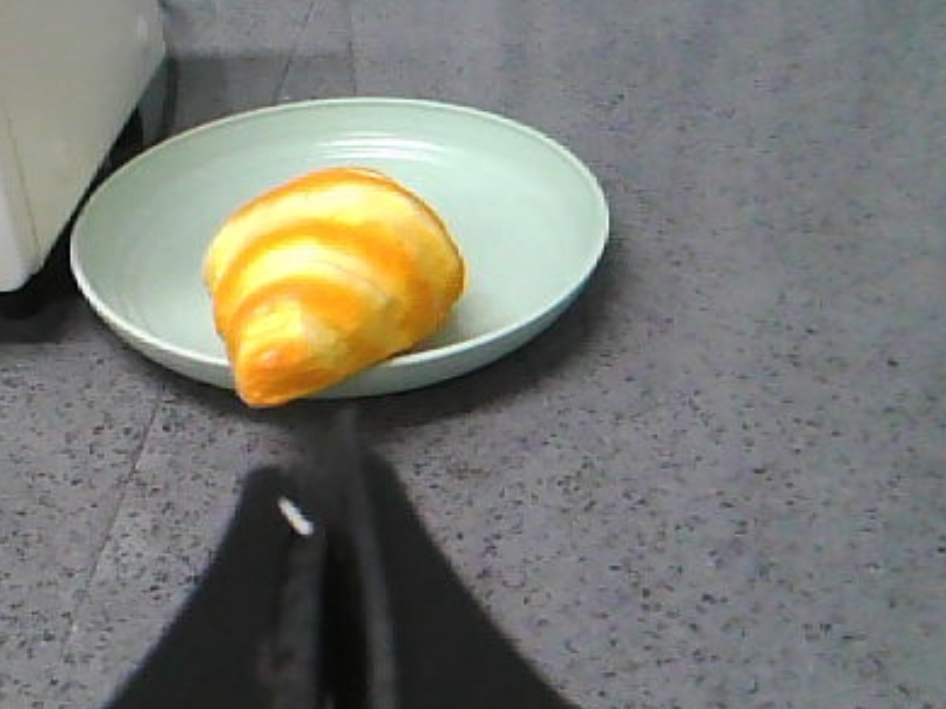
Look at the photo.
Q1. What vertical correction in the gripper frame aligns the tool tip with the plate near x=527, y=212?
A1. 87 millimetres down

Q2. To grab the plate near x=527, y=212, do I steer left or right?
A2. Right

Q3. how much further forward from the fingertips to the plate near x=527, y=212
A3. 340 millimetres

